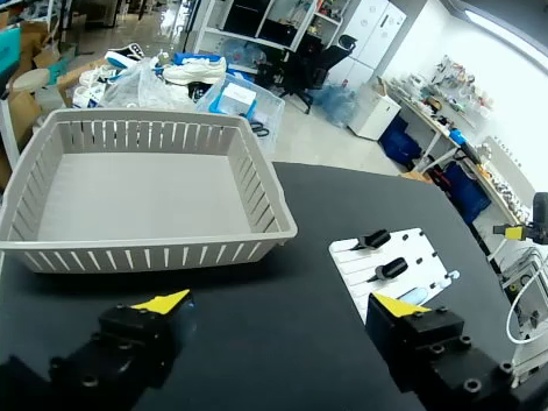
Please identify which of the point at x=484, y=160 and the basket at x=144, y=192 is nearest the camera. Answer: The basket at x=144, y=192.
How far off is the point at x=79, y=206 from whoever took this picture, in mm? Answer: 260 mm.
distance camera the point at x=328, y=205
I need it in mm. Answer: 454 mm.
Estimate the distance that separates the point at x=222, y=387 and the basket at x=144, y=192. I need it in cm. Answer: 27.3 cm.
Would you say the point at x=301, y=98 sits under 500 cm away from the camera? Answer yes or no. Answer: Yes.
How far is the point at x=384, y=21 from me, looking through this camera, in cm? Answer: 244.4 cm.
